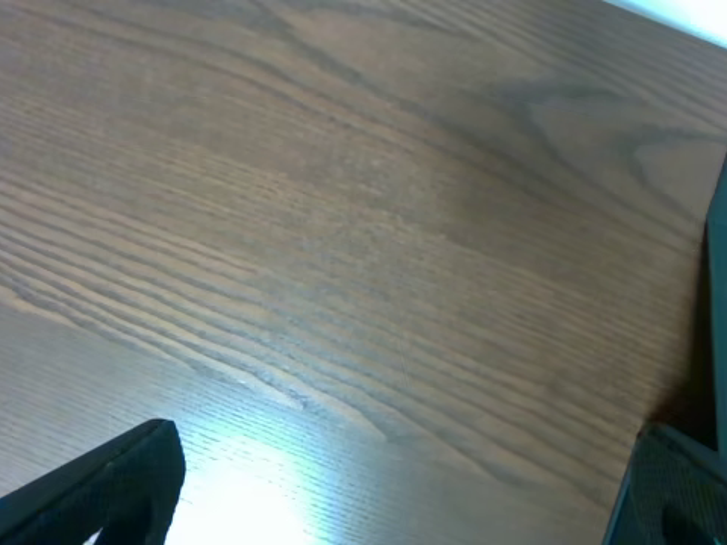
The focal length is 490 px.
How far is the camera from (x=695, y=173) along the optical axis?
33.9cm

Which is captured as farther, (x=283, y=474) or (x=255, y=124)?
(x=255, y=124)

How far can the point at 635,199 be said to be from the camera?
33.8 cm

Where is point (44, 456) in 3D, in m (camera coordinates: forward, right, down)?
(0.333, -0.205, 0.119)

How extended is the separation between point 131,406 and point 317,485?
13.3 centimetres

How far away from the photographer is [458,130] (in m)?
0.346

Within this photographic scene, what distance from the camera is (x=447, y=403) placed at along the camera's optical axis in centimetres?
32.9

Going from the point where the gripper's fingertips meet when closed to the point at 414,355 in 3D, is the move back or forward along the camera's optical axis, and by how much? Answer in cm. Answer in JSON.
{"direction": "forward", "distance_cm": 23.7}

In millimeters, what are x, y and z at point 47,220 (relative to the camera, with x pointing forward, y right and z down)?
(347, -212, -35)

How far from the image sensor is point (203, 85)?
35.3 cm

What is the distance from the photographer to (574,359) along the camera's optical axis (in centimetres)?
32.9

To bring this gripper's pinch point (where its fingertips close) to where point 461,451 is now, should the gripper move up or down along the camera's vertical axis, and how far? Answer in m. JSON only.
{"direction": "down", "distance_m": 0.087}

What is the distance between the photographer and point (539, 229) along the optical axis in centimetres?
33.8

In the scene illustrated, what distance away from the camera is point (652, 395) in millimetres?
325

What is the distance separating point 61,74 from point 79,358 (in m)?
0.196

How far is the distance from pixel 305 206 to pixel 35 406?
0.219 meters

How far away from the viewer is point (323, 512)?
0.325 m

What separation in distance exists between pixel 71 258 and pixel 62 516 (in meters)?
0.320

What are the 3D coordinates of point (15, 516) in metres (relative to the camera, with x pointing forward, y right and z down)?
(0.062, -0.042, 0.029)

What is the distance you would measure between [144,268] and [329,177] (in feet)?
0.454

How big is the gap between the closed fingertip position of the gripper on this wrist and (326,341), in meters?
0.242

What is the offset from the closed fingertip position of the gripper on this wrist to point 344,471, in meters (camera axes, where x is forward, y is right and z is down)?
(0.232, -0.019, 0.098)

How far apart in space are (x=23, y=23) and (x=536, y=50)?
1.193 feet

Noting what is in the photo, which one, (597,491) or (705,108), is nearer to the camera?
(597,491)
